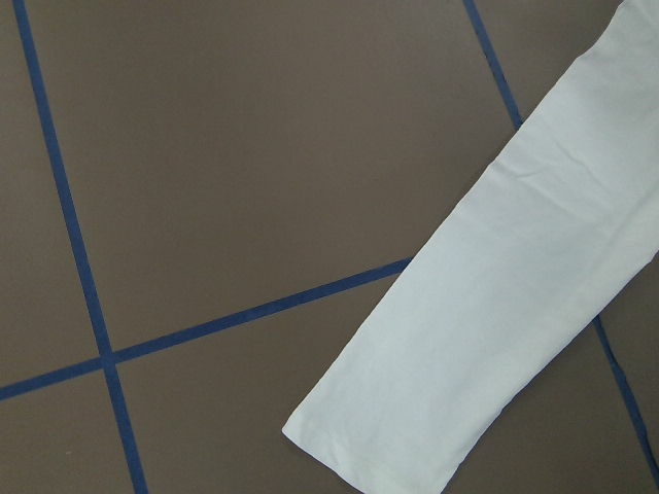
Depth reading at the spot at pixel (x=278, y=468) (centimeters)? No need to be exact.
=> 38 cm
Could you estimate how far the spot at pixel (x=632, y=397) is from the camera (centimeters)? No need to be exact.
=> 40 cm
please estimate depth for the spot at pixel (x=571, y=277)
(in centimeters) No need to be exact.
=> 42 cm
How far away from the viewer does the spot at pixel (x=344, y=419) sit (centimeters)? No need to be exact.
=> 39 cm
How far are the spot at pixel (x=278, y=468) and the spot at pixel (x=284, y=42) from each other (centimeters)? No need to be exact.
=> 37 cm
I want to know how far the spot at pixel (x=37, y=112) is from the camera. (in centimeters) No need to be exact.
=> 41 cm
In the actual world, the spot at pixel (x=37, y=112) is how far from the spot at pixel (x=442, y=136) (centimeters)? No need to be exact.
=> 36 cm
